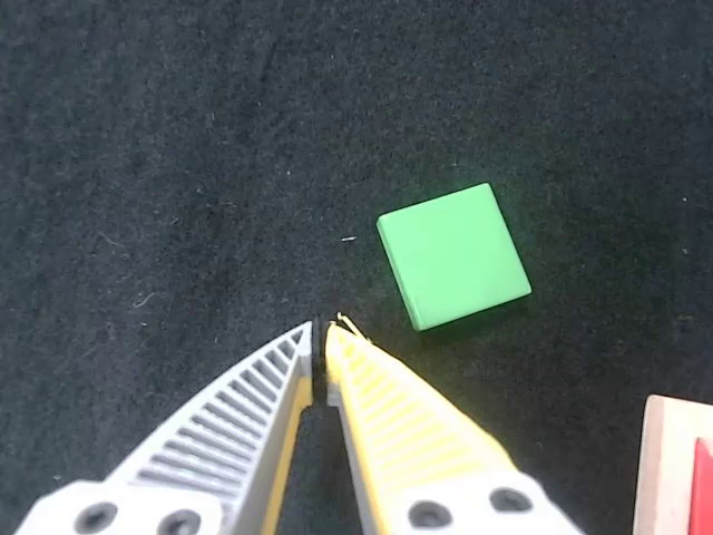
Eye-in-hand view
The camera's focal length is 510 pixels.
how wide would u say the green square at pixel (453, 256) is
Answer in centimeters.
Just about 3.5 cm.
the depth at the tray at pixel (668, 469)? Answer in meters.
Somewhere near 0.141 m.
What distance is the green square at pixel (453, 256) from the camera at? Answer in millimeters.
That's 145 mm.
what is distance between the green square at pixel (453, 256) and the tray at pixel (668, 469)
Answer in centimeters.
I'd say 8.4 cm.
